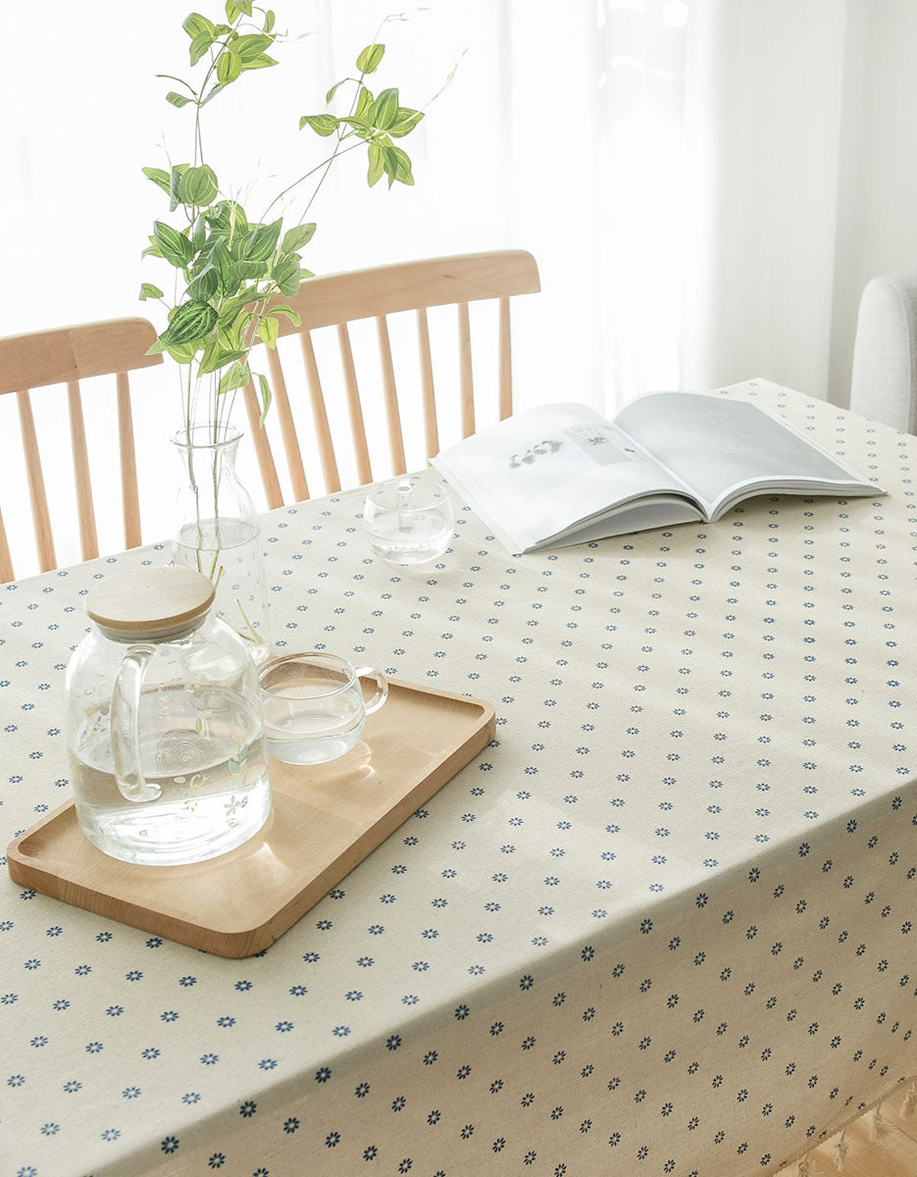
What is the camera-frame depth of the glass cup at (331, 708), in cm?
91.5
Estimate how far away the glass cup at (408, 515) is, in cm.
124.1
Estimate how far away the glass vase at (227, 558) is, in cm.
97.0
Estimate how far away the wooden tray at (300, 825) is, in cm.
80.5
